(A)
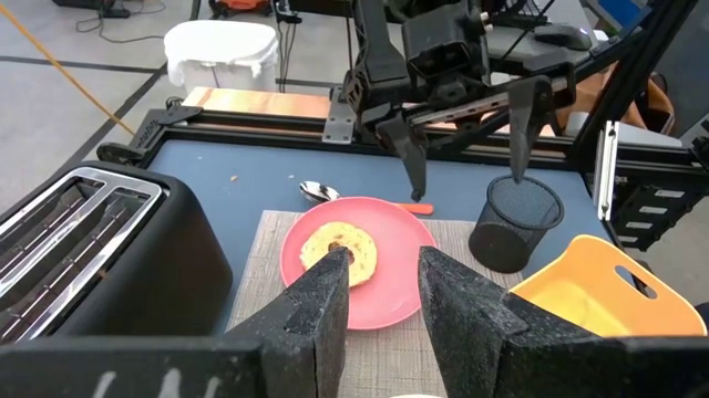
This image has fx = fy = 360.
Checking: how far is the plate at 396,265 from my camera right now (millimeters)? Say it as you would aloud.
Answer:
Four hundred seventy millimetres
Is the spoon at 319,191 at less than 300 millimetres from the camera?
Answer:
No
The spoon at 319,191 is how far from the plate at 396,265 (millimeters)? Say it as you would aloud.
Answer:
One hundred sixty-four millimetres
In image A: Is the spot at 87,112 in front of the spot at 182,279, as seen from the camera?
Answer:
No
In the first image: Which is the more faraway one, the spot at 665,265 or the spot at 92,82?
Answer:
The spot at 92,82
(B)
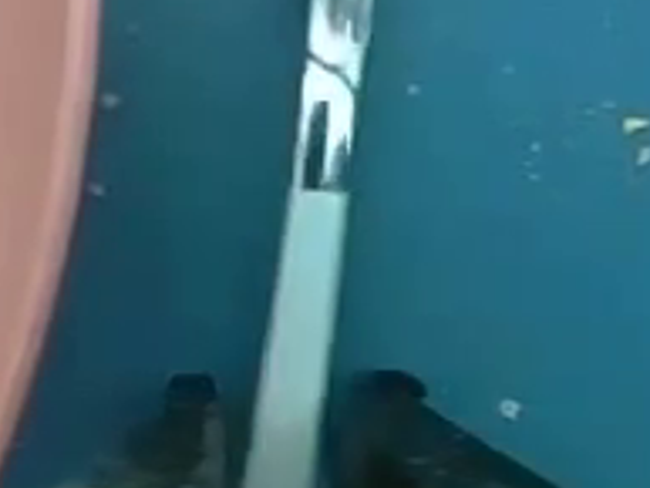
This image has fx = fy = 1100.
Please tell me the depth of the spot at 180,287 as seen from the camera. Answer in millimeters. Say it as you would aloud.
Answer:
One hundred nine millimetres
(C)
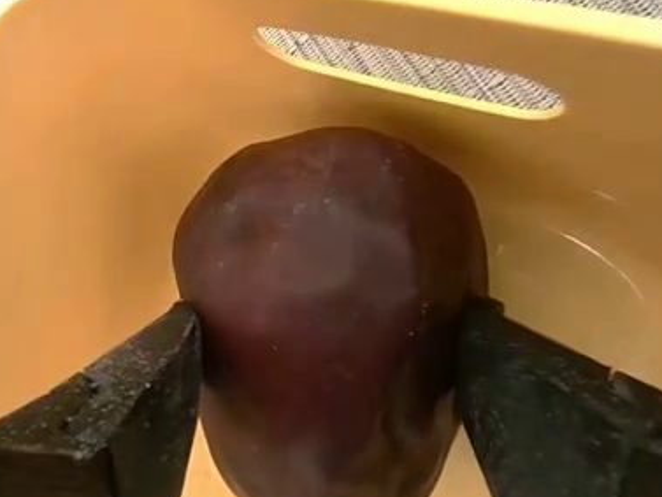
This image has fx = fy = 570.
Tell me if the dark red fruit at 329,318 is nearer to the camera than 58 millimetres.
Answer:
No
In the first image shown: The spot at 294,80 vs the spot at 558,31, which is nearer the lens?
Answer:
The spot at 558,31
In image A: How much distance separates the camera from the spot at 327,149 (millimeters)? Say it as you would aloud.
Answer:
Six hundred thirty-eight millimetres
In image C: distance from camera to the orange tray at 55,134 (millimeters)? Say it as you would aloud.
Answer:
One hundred eighteen millimetres
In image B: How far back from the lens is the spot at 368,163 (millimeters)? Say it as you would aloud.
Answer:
One hundred twelve millimetres
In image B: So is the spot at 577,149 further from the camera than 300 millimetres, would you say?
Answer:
No
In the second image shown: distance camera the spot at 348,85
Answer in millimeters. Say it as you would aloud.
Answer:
One hundred eight millimetres
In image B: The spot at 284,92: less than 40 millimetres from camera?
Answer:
No
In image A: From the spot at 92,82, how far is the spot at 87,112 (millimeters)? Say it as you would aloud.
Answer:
Three hundred fifty-four millimetres
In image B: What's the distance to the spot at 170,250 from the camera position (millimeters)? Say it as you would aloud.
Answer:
One hundred nine millimetres
